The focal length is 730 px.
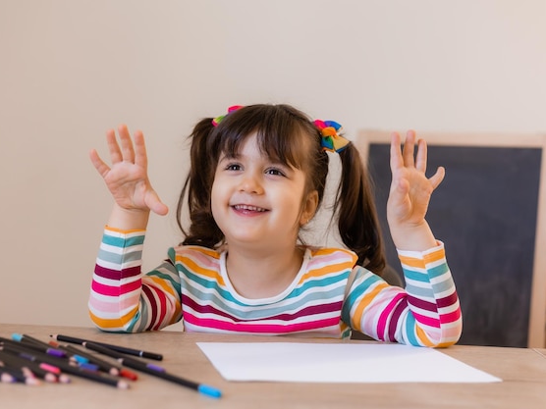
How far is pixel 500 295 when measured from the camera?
2340 mm

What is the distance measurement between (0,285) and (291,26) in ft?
4.39

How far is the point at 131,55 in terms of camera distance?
246 cm

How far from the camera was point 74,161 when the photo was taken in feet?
8.13

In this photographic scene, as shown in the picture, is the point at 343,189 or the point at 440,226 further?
the point at 440,226

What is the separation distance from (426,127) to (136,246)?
5.11 ft

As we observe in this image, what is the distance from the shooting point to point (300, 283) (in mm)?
1275

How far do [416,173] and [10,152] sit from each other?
1758 mm

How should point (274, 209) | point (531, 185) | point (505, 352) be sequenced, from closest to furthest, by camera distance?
point (505, 352), point (274, 209), point (531, 185)

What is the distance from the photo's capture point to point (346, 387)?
73 cm

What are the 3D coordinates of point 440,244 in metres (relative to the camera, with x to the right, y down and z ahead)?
(0.26, 0.06, 1.15)

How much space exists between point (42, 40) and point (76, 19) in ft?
0.44

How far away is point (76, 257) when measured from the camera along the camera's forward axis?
2515 mm

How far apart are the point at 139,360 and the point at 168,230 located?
68.4 inches

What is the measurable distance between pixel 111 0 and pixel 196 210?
127 cm

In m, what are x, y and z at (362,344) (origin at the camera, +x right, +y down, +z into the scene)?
(0.12, 0.19, 1.01)

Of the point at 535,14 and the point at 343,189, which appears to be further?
the point at 535,14

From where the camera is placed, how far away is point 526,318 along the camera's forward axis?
2.32 meters

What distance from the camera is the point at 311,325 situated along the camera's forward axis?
1.24m

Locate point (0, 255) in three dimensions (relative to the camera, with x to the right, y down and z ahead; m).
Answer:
(-0.94, 0.18, 2.51)

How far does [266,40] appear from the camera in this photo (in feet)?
8.06

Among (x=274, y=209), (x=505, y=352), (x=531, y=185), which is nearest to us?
(x=505, y=352)

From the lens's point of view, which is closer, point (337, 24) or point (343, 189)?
point (343, 189)
